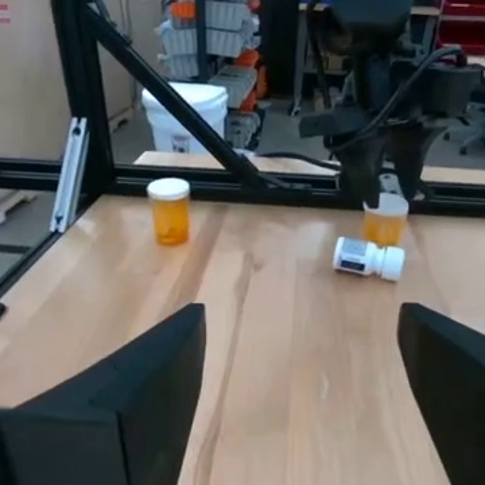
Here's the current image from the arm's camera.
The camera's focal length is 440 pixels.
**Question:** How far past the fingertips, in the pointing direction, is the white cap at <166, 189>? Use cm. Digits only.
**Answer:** 37.1

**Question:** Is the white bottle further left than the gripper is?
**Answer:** No.

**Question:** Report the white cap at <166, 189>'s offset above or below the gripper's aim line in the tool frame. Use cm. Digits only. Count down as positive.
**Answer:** 5.5

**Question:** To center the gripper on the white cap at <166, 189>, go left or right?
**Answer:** left

